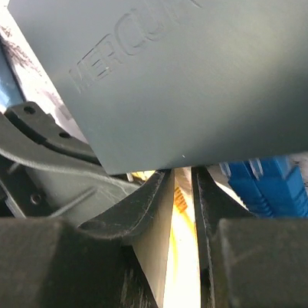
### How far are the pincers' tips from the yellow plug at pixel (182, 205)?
4.0 centimeters

